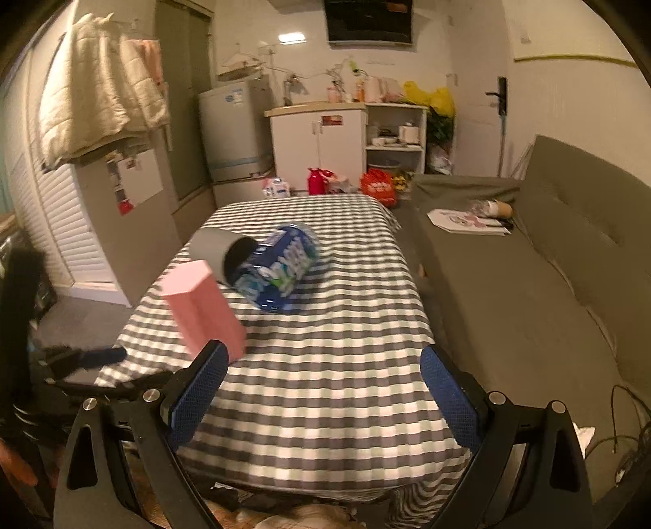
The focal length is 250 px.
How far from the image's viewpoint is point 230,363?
0.231 metres

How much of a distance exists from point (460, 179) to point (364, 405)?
1088mm

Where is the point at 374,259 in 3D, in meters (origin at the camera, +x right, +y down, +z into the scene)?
(0.071, -0.020, 0.361)

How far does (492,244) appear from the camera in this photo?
2.501ft

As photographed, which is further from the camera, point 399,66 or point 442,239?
point 399,66

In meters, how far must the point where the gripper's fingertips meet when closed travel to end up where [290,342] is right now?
0.132

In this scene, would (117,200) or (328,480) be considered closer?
(328,480)

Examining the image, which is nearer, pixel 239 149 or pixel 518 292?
pixel 518 292

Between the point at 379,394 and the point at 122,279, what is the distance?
136.4 centimetres

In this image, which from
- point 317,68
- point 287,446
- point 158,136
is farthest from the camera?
point 317,68

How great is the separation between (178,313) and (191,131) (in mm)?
1994

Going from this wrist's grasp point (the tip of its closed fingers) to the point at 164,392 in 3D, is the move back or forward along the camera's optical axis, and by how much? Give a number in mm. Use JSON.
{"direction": "back", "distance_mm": 63}

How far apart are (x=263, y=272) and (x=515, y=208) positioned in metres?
1.157

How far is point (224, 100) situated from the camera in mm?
1442

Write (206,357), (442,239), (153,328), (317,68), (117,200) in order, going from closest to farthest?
(206,357) → (153,328) → (442,239) → (117,200) → (317,68)

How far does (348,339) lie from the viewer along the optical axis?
0.250 metres

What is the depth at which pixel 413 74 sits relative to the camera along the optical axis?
159.1 cm

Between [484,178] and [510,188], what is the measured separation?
0.138 m

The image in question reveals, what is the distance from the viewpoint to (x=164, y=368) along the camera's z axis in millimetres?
221

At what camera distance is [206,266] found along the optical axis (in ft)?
0.669

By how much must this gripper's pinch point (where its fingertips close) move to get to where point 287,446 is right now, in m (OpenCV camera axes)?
(-0.032, 0.099, 0.033)

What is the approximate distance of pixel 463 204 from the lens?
0.970m

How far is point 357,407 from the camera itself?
0.189 m

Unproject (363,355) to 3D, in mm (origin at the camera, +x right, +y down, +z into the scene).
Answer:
(37, 79, 232)

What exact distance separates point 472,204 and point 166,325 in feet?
3.819

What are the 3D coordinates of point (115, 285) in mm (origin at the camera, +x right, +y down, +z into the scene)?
(-1106, 63, 979)

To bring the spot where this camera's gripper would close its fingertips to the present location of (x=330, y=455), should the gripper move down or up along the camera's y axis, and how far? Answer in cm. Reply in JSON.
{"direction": "down", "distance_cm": 10.3}
